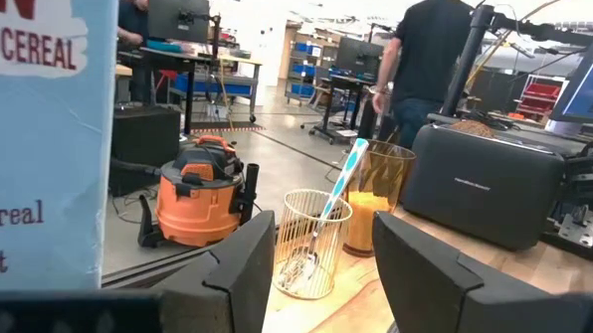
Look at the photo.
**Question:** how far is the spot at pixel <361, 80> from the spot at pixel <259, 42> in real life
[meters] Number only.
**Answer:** 2.05

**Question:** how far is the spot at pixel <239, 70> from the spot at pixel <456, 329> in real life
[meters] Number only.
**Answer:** 5.46

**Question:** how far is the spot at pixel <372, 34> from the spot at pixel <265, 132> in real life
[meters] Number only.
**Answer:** 2.54

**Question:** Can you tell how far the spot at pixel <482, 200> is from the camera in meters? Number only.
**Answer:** 0.57

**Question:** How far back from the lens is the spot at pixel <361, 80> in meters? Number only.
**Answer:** 4.82

